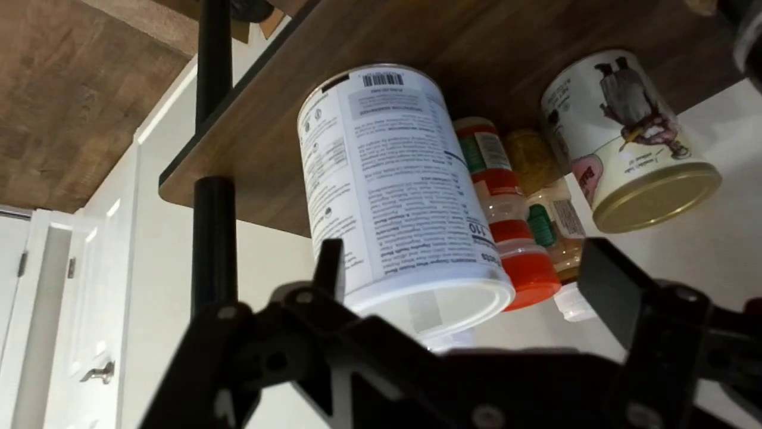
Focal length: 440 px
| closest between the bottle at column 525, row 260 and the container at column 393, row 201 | container |
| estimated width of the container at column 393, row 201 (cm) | 9 |
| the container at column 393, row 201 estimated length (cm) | 17 |
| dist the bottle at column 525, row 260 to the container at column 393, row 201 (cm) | 10 |
